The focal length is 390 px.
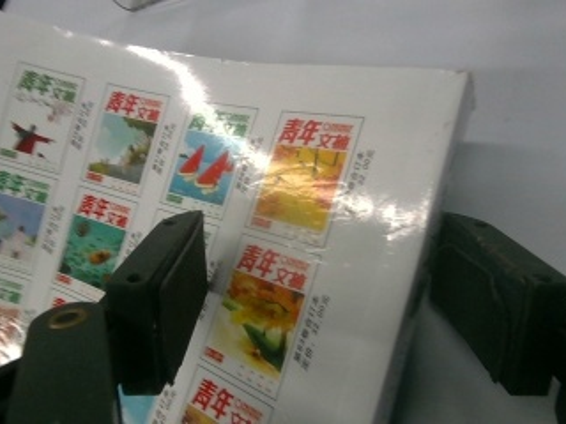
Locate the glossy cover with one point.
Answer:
(204,202)

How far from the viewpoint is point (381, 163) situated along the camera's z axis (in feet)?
0.300

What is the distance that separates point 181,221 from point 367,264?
1.74 inches

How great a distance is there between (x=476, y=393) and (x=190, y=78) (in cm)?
12.8

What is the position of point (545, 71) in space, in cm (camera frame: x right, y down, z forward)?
(7.6, -4.1, 11.0)

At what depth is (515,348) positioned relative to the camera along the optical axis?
6.5cm

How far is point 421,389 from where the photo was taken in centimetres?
10.4

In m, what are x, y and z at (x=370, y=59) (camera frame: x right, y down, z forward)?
(0.033, -0.058, 0.145)

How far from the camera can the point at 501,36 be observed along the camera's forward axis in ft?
0.396

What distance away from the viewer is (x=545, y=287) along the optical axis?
0.203 feet

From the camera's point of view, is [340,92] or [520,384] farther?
[340,92]

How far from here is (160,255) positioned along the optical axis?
0.075m

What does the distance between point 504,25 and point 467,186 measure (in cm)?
5.5

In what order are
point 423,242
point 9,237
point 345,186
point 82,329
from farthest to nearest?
1. point 9,237
2. point 345,186
3. point 423,242
4. point 82,329

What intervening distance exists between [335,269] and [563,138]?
0.074 metres

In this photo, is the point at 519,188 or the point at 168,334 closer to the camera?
the point at 168,334

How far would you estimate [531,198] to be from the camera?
103mm

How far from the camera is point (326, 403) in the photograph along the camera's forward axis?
0.103m
